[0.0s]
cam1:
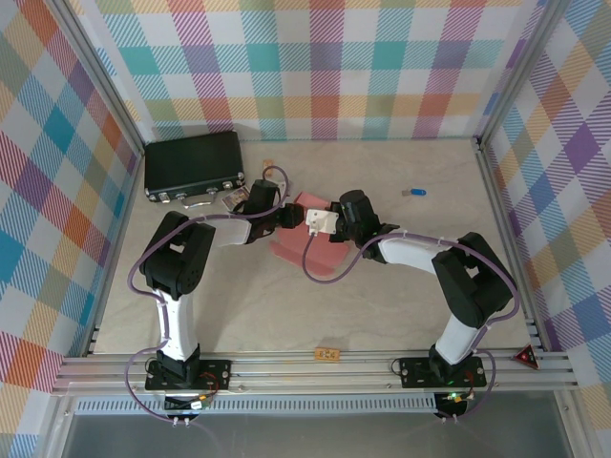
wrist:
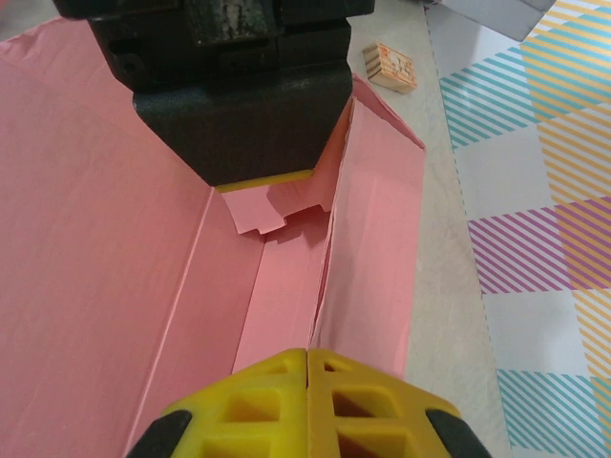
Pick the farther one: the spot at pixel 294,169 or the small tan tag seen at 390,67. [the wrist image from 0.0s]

small tan tag seen at 390,67

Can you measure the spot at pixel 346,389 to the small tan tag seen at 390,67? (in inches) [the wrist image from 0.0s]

12.2

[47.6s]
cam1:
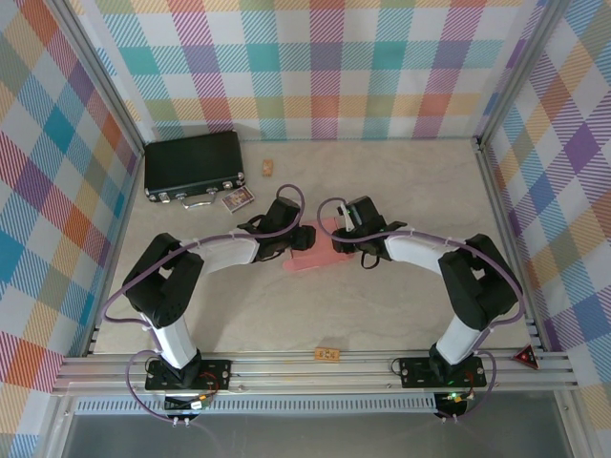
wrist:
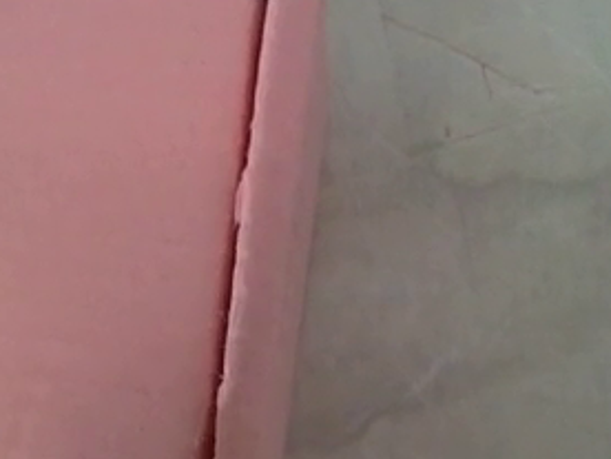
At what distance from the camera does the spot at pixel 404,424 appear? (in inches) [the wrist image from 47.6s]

5.1

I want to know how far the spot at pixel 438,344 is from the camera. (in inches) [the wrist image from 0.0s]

12.9

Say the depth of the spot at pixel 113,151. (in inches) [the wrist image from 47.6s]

3.9

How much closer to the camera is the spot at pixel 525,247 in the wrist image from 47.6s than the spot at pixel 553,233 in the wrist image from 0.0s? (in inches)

9.7

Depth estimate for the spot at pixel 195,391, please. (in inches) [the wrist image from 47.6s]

3.7

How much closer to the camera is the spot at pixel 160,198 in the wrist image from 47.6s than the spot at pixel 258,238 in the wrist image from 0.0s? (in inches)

4.3

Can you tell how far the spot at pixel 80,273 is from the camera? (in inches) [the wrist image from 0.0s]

5.7

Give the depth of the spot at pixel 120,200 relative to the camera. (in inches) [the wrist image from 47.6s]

3.9

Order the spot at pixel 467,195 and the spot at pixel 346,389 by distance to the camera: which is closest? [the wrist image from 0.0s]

spot at pixel 346,389

